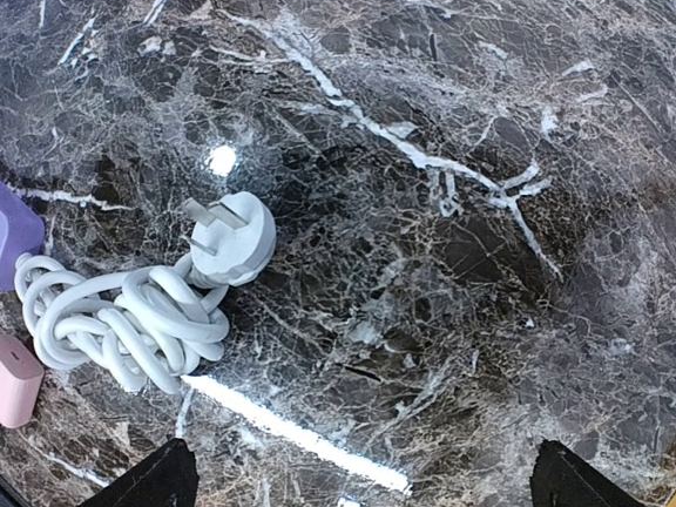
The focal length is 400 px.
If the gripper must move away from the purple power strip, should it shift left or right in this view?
right

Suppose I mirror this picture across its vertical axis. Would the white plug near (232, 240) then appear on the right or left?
right

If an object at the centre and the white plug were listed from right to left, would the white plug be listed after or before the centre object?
after

